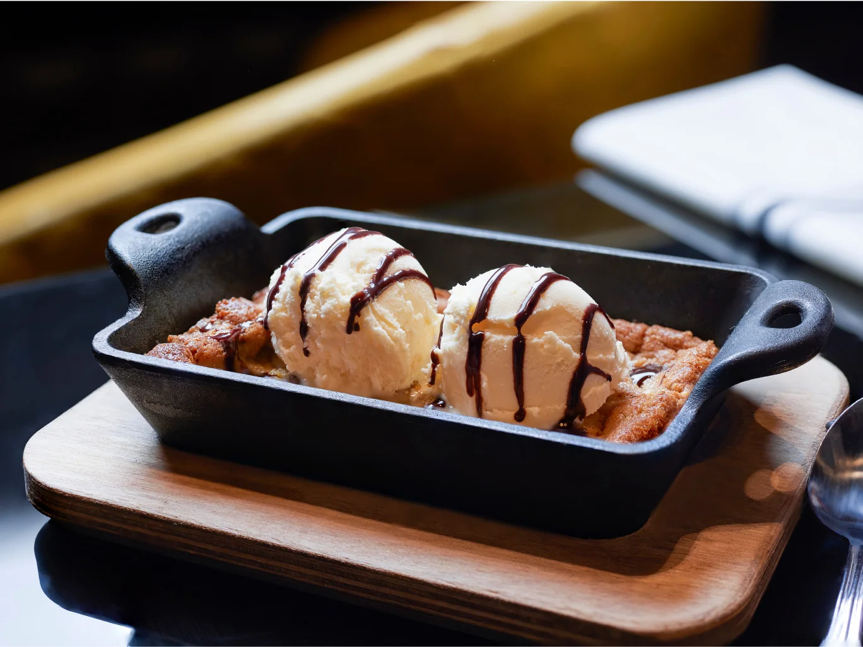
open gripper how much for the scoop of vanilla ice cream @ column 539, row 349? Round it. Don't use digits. five centimetres
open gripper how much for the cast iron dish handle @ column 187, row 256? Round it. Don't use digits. five centimetres
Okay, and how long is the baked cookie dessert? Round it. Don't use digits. sixteen centimetres
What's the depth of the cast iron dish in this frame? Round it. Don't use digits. thirty-four centimetres
